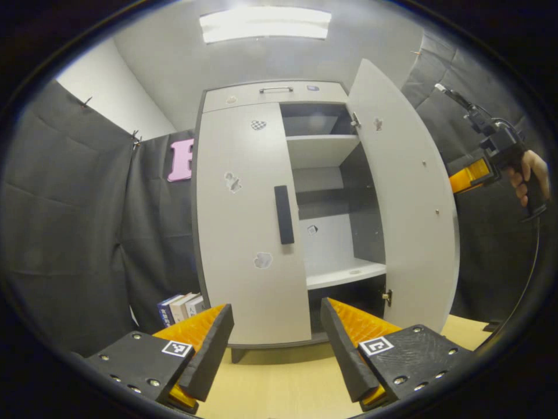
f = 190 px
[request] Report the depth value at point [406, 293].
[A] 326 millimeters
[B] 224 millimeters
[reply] [A]
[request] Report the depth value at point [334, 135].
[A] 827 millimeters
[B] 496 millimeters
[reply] [B]
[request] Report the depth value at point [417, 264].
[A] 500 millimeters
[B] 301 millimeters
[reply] [B]
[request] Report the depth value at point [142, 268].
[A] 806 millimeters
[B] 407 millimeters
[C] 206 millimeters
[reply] [A]
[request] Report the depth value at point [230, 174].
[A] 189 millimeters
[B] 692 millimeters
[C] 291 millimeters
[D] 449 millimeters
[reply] [D]
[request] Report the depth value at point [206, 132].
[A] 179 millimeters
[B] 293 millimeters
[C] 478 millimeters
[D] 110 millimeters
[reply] [C]
